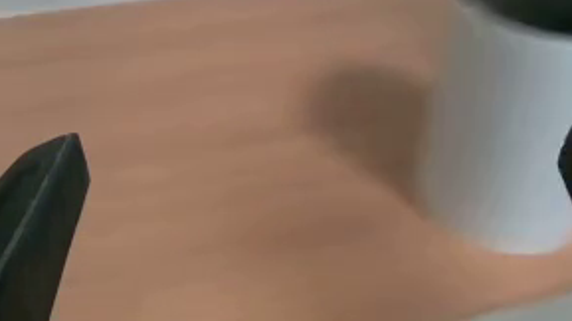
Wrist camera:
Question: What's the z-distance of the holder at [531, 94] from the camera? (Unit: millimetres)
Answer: 439 millimetres

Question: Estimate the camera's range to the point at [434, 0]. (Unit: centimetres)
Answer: 89 centimetres

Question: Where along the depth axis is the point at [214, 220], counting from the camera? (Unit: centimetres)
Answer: 55 centimetres

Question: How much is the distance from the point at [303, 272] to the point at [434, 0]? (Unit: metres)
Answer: 0.52 metres

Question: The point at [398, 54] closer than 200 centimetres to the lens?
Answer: yes

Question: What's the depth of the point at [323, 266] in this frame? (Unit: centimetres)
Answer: 51 centimetres

